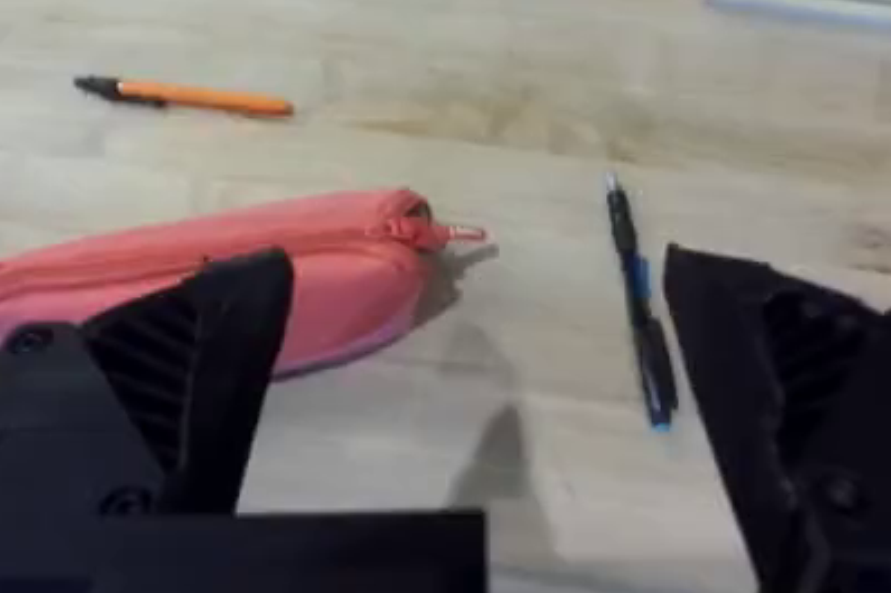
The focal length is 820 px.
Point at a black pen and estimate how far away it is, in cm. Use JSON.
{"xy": [650, 341], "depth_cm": 42.3}
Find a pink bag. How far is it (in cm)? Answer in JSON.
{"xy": [352, 236], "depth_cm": 38.6}
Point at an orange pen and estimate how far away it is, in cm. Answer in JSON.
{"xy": [142, 92], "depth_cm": 51.7}
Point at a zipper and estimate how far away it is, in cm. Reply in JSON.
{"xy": [406, 224], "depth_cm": 39.3}
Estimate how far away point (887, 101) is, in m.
0.469
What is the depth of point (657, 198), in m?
0.462
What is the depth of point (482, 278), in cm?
45.4
